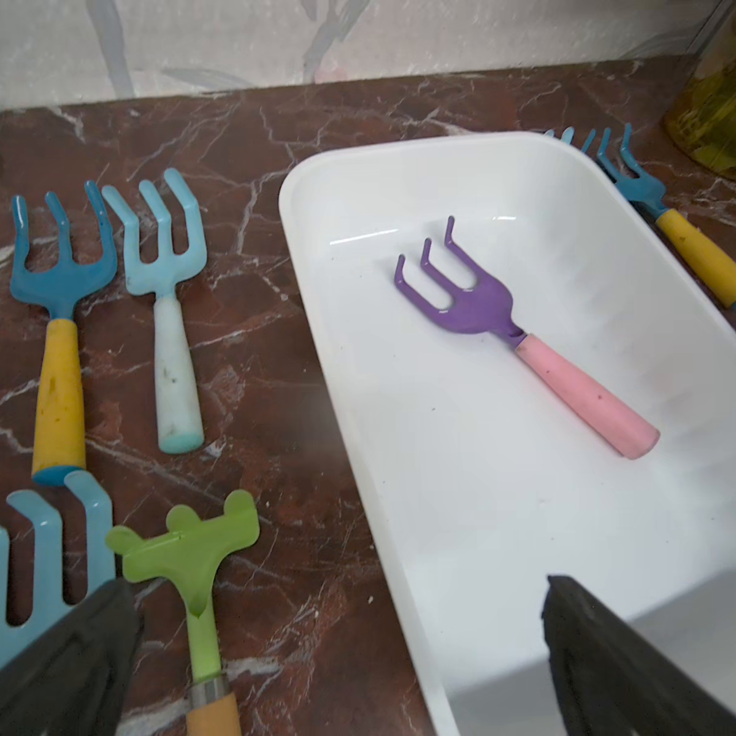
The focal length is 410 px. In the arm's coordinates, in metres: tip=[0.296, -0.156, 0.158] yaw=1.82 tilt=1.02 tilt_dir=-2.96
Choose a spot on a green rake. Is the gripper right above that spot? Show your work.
Green rake: at (191, 553)
Where the gripper would land: (309, 617)
Gap right in the picture ≈ -0.064 m
Gap up in the picture ≈ 0.027 m
Picture right, in the arm's axes = (cos(yaw), sin(yaw)) = (cos(1.82), sin(1.82)) = (-0.247, 0.969)
Picture up, in the arm's axes = (-sin(yaw), cos(yaw)) = (-0.969, -0.247)
Move = gap right × picture right + gap up × picture up = -0.064 × (-0.247, 0.969) + 0.027 × (-0.969, -0.247) = (-0.010, -0.069) m
New position = tip + move = (0.296, -0.156) + (-0.010, -0.069) = (0.286, -0.225) m
Length of the move = √((-0.010)² + (-0.069)²) = 0.070 m
Lined up (within 0.02 m)? 0.070 ≥ 0.02, so no
